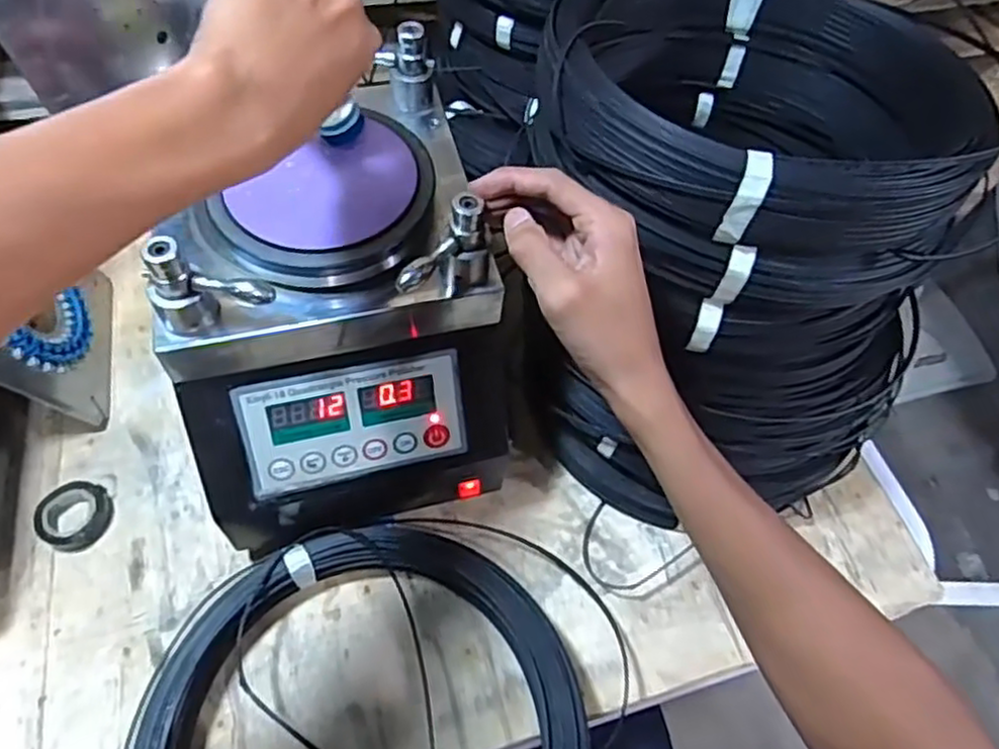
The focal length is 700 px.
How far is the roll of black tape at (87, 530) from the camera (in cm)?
57.3
